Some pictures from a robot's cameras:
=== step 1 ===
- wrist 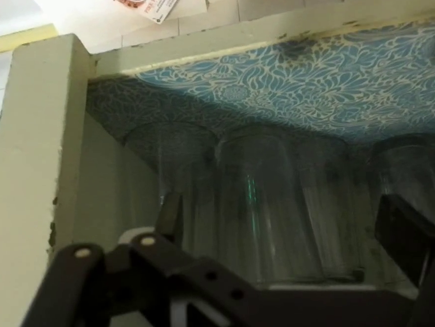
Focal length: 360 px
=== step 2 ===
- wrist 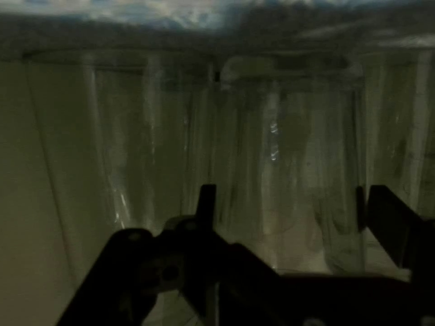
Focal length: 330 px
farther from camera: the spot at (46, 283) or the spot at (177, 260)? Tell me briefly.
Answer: Probably the spot at (46, 283).
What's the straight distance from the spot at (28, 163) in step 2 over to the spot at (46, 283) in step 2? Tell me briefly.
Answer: I'd say 6.1 centimeters.
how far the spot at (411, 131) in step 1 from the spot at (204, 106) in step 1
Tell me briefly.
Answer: About 20.5 centimeters apart.
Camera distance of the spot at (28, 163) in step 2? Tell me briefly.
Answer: Roughly 16.1 centimeters.
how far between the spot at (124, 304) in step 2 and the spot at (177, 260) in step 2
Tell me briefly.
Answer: I get 3.0 centimeters.
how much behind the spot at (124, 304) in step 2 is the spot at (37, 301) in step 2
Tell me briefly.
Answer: Looks like 7.9 centimeters.
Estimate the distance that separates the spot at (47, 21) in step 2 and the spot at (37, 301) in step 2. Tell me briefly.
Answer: Roughly 14.0 centimeters in a straight line.
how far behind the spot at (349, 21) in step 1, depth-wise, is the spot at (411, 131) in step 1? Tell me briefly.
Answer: Approximately 12.9 centimeters.
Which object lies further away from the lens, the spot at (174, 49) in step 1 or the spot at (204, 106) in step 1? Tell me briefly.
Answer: Farther: the spot at (204, 106) in step 1
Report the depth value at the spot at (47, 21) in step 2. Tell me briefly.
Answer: It's 8.1 centimeters away.
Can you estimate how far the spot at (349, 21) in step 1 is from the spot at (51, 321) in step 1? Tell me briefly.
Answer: Approximately 21.8 centimeters.
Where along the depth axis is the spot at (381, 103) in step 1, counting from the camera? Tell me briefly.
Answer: Close to 29.9 centimeters.
